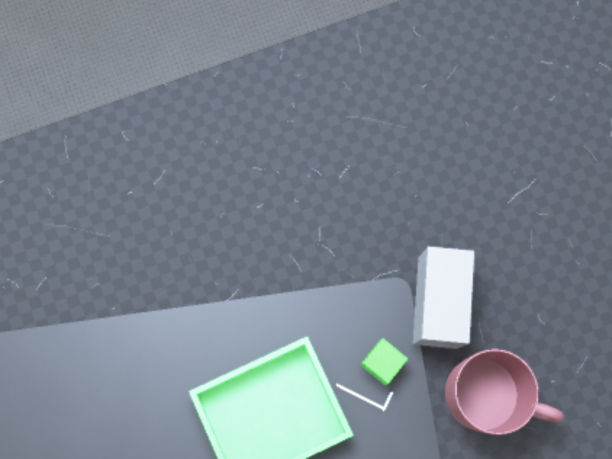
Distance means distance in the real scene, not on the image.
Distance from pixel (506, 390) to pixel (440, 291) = 13 cm
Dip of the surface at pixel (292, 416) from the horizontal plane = 0 degrees
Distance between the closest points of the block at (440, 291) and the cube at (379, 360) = 2 cm
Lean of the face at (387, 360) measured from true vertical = 90 degrees
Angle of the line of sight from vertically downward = 12 degrees
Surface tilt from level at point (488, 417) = 0 degrees
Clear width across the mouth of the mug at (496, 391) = 7 cm
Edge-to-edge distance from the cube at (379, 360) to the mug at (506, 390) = 4 cm
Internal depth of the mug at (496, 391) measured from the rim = 7 cm
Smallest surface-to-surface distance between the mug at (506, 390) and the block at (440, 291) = 1 cm
